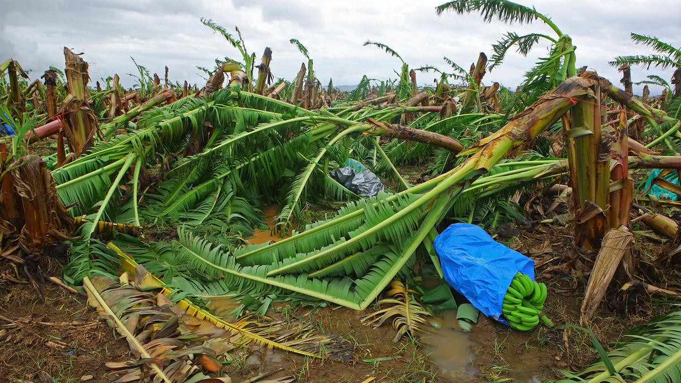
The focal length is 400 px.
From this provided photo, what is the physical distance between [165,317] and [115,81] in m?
8.80

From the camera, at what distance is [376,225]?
9.20 ft

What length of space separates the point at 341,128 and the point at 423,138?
985mm

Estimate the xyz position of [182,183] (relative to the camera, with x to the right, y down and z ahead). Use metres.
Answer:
(-1.69, -0.09, 4.33)

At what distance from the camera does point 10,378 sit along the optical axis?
77.0 inches

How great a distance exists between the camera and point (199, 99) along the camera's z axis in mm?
4666

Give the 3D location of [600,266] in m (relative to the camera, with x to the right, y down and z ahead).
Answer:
(1.69, 0.49, 2.60)

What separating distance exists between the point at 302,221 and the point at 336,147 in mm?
959

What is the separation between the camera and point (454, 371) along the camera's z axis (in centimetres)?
233

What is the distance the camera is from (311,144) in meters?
4.75

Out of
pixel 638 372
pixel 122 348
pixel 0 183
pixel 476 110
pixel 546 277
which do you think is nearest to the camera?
pixel 638 372

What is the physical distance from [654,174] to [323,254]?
443cm

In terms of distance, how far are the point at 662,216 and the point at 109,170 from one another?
4.83 metres

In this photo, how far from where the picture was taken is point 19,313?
244 centimetres

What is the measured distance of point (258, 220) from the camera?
14.9 feet

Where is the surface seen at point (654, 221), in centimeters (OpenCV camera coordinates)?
(260, 25, 330)

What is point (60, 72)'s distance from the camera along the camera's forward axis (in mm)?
6092

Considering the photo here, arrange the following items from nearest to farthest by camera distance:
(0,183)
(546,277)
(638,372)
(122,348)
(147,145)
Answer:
(638,372), (122,348), (0,183), (546,277), (147,145)

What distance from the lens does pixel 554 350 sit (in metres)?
2.49

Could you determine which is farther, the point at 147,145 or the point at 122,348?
the point at 147,145

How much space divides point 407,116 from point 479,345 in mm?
7117

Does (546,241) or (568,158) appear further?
(546,241)

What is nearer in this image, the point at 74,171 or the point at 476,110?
the point at 74,171
